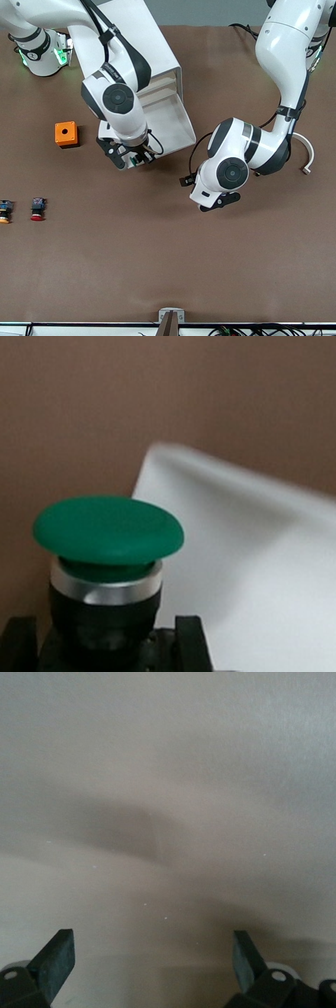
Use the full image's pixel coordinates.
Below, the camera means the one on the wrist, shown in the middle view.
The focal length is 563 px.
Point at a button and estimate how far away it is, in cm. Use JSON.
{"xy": [109, 533], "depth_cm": 14.0}
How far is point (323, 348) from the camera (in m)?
0.27
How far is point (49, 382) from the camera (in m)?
0.28
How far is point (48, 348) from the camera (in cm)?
27.4
